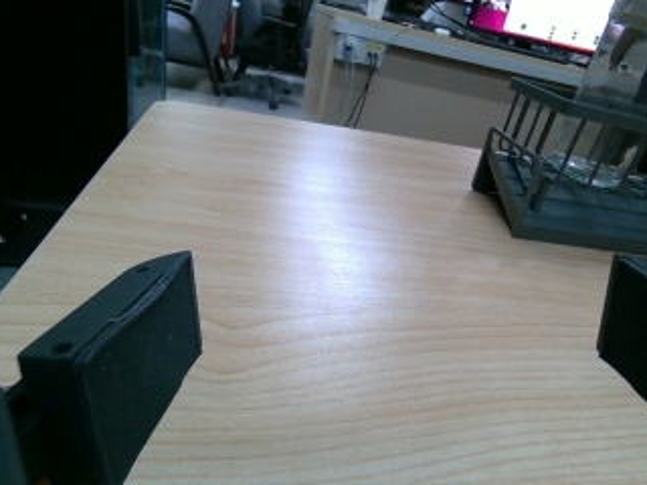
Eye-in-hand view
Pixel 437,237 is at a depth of 30.2 centimeters.
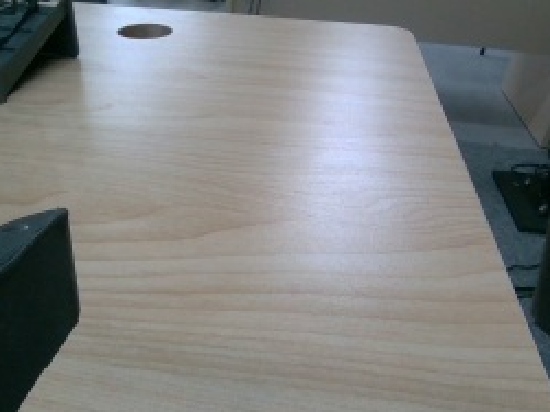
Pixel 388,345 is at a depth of 16.2 centimeters.
